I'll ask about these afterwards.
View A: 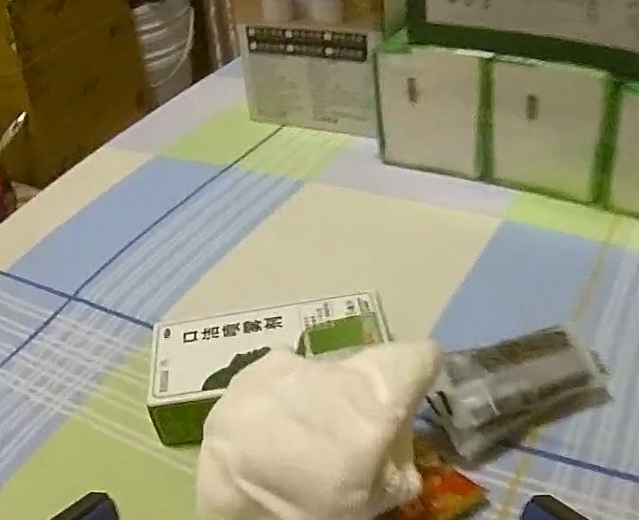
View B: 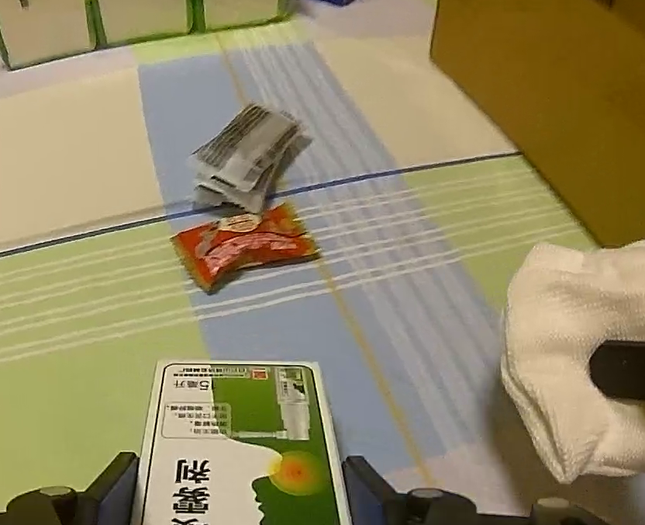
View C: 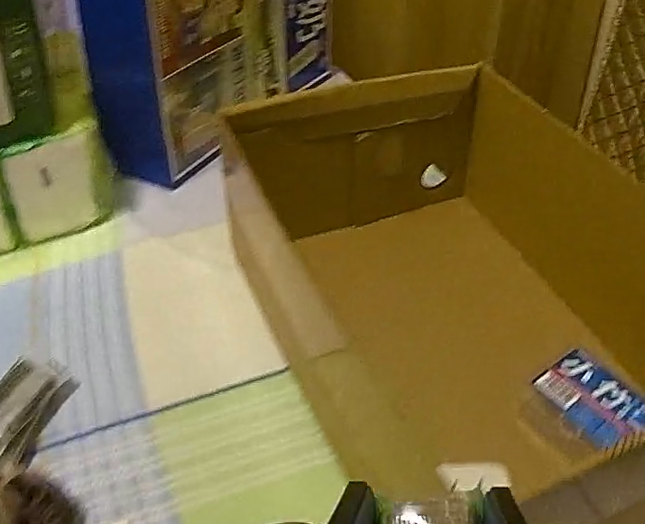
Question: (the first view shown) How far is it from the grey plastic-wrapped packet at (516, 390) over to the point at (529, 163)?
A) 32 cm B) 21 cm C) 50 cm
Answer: B)

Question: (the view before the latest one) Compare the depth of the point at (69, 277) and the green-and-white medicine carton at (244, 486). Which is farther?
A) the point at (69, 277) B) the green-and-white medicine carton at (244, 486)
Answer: A)

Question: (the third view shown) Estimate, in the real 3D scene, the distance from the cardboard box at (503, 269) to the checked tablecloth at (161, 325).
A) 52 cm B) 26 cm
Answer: B)

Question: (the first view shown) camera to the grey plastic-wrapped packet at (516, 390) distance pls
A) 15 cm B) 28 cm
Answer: B)

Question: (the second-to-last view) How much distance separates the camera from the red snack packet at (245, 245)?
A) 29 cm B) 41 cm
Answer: A)

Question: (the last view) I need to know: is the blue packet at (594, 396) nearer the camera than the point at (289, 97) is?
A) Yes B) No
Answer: A)

